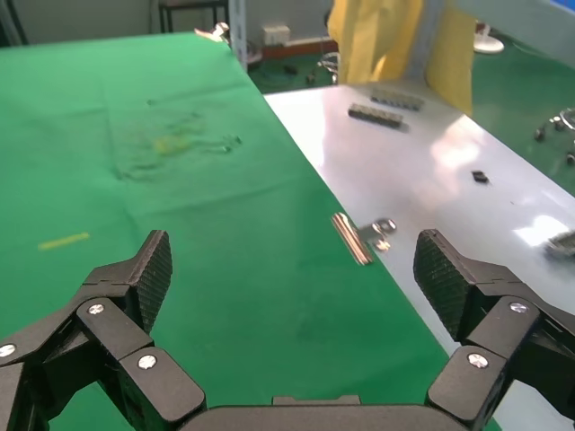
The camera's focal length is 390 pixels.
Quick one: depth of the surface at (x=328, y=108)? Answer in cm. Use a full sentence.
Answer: The camera sees the surface at (x=328, y=108) at a depth of 79.4 centimetres.
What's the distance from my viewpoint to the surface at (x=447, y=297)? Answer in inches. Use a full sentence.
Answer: The distance from the camera to the surface at (x=447, y=297) is 5.1 inches.
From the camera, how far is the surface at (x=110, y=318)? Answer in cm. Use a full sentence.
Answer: From the viewpoint of this photo, the surface at (x=110, y=318) is 9.5 centimetres away.
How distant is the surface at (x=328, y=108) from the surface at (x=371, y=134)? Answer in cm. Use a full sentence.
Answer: From the surface at (x=371, y=134) to the surface at (x=328, y=108) it is 11.4 centimetres.
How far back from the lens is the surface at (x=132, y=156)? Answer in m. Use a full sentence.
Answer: The distance between the lens and the surface at (x=132, y=156) is 0.510 metres.
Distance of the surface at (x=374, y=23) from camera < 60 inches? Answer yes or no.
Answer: yes
